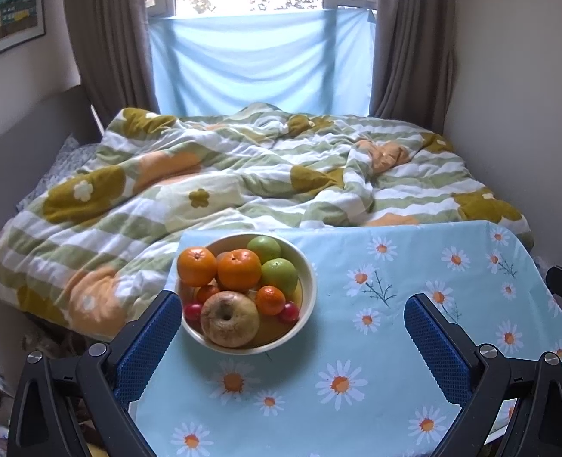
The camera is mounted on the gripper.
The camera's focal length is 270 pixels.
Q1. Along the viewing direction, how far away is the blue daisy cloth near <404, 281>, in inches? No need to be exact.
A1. 15 inches.

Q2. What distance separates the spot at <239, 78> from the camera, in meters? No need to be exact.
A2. 1.36 meters.

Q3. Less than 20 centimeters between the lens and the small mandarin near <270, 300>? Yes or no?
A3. No.

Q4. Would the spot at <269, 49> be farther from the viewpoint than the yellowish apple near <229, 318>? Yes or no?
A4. Yes.

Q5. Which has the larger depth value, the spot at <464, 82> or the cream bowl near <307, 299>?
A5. The spot at <464, 82>.

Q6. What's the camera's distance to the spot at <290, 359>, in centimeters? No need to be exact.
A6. 31 centimeters.

